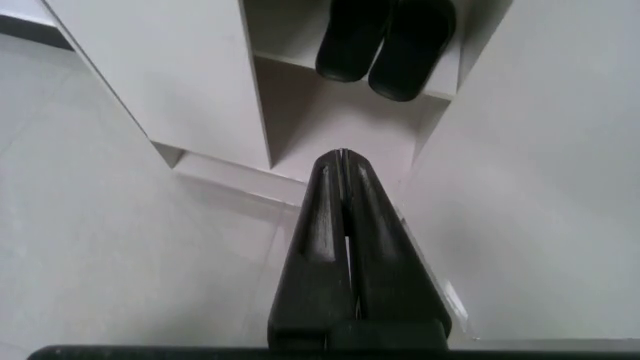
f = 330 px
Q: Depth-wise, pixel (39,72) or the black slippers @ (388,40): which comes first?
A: The black slippers @ (388,40) is in front.
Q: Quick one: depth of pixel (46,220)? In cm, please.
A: Roughly 78.2 centimetres.
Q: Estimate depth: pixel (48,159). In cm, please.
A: It's about 83.9 centimetres away.
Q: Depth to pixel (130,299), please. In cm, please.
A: About 73.5 centimetres.
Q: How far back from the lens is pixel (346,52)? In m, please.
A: It's about 0.476 metres away.
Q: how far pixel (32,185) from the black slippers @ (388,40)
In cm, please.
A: 90.0 centimetres
